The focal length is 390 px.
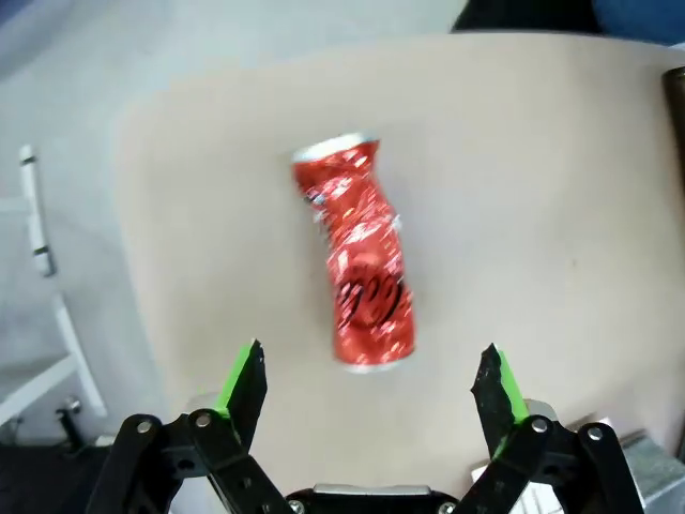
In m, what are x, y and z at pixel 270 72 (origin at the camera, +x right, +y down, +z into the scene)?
(-0.048, -0.126, 0.233)

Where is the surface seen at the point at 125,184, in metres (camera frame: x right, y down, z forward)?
(-0.156, -0.056, 0.246)

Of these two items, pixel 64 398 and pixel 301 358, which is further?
pixel 64 398

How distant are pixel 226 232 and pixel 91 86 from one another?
1.24m

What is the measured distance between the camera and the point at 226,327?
261 millimetres

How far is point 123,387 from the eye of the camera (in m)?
1.18

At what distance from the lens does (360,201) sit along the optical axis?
0.20 m

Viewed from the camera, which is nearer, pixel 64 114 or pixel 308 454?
pixel 308 454

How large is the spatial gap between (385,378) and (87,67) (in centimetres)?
140.8

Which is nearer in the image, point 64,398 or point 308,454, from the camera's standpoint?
point 308,454

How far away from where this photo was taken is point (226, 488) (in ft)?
0.25

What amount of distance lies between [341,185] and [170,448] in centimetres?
14.9

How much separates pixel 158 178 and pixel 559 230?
0.28m

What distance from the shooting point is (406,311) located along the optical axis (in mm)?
216

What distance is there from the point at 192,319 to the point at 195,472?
7.01 inches

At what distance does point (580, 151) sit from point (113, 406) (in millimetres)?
1536

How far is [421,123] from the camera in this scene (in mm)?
238

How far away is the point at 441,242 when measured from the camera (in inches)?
9.84

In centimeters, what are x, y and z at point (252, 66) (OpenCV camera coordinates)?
(-6.1, -13.1, 23.3)

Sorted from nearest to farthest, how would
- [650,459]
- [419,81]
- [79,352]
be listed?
1. [419,81]
2. [650,459]
3. [79,352]

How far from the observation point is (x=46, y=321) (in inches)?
46.50

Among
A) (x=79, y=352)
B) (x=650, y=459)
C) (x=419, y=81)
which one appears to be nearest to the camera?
(x=419, y=81)

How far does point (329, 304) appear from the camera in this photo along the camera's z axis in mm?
257
